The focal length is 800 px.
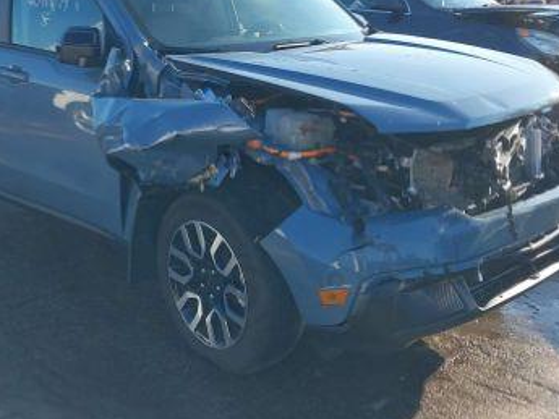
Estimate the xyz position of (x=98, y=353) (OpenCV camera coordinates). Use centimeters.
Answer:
(-91, 72, 400)

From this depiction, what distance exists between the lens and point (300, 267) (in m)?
3.27

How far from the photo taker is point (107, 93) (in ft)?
12.8

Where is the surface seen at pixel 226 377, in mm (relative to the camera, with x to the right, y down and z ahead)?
(-251, 782, 3780)

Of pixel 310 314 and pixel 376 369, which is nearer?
pixel 310 314

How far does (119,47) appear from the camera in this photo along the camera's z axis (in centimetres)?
399

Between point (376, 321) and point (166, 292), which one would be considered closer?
point (376, 321)

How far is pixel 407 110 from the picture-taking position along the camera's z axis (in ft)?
10.8

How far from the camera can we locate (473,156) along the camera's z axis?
3599 mm

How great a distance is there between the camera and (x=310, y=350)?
13.4 feet

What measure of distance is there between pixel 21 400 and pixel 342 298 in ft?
4.99

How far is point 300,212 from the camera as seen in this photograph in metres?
3.30

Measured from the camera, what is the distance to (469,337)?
4319 mm

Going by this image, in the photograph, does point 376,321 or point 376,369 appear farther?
point 376,369

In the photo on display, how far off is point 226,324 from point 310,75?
1.19 meters

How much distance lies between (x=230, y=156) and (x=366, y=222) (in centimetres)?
67

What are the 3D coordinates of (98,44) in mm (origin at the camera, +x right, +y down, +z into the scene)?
(-914, -834, 3967)

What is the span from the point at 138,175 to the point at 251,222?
0.69 m

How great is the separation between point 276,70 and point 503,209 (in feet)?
3.84

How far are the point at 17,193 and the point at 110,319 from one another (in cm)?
108

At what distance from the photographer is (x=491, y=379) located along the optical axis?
391cm
